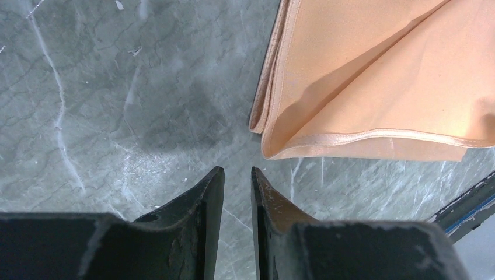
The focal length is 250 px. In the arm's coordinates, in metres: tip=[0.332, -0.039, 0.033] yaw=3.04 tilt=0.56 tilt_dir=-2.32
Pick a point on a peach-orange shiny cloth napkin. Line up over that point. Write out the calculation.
Peach-orange shiny cloth napkin: pixel (375, 90)
Where the gripper would land: (224, 152)
Gap right in the picture ≈ 0.114 m
Gap up in the picture ≈ 0.034 m
Picture right, in the arm's axes = (cos(yaw), sin(yaw)) = (cos(3.04), sin(3.04)) = (-0.995, 0.101)
Picture up, in the arm's axes = (-sin(yaw), cos(yaw)) = (-0.101, -0.995)
Move = gap right × picture right + gap up × picture up = 0.114 × (-0.995, 0.101) + 0.034 × (-0.101, -0.995) = (-0.117, -0.022) m
Target = tip + move = (0.332, -0.039) + (-0.117, -0.022) = (0.215, -0.061) m
Distance to move = √((-0.117)² + (-0.022)²) = 0.119 m
Lined up to begin with (within 0.02 m)? 0.119 ≥ 0.02, so no
